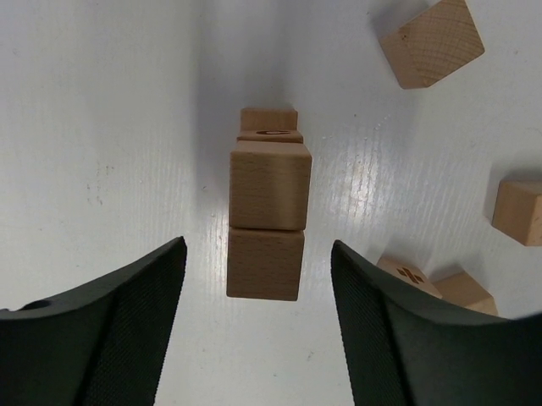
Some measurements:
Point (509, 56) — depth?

174 mm

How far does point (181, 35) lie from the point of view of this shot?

173 mm

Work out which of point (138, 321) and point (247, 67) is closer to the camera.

Point (138, 321)

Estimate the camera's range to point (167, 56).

177 mm

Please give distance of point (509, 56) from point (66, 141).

250 mm

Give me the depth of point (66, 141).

192 mm

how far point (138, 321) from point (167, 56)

141 mm

